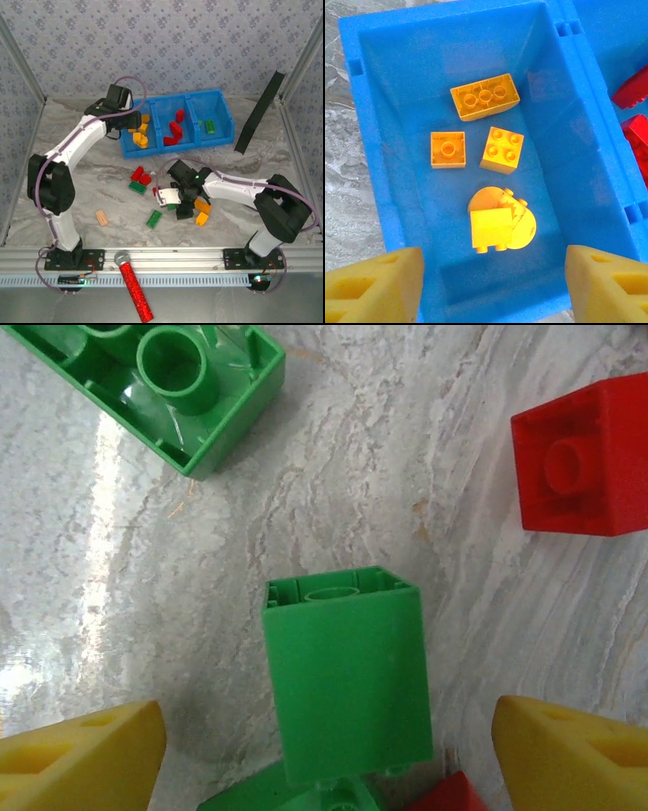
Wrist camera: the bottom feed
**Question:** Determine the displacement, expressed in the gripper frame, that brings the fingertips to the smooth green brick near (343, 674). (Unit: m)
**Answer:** right by 0.003 m / up by 0.020 m / back by 0.008 m

